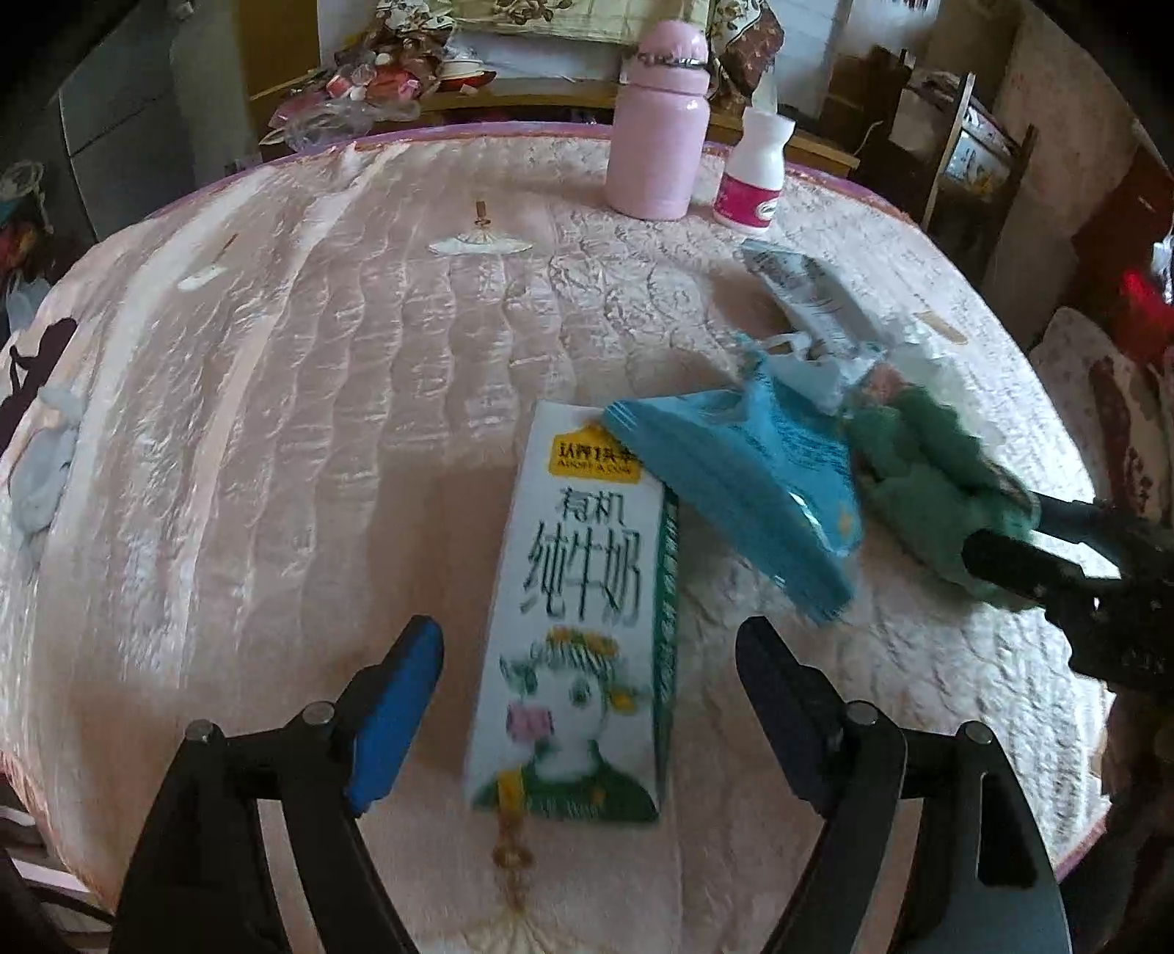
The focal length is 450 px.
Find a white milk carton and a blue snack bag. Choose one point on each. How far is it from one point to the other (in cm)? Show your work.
White milk carton: at (579, 624), depth ≈ 10.8 cm
Blue snack bag: at (742, 483), depth ≈ 11.7 cm
Gap in the image plane ≈ 5.6 cm
Depth gap = 11.7 − 10.8 = 0.9 cm
Straight-line distance = √(gap in the image plane² + depth gap²) = √(5.6² + 0.9²) = 5.7 cm
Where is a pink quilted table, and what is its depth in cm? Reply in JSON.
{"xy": [293, 382], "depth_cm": 18.7}
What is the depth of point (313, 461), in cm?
16.6
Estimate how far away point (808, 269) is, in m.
0.207
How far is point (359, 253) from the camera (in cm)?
24.8
